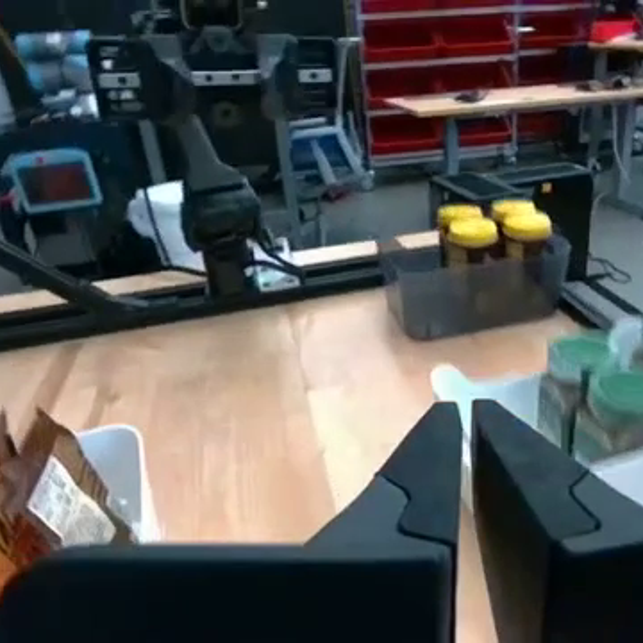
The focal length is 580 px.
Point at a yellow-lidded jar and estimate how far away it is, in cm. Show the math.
Position in the image: (472, 233)
Endpoints: (447, 242), (497, 242)
Size in pixels = 497 − 447 = 50 px
Actual size ≈ 5.1 cm
Distance from the camera = focal length × actual size ÷ size in pixels = 580 × 5.1 ÷ 50 = 59.2 cm
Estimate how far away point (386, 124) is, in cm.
434.3
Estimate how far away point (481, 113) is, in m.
3.181
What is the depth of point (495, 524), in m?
0.080
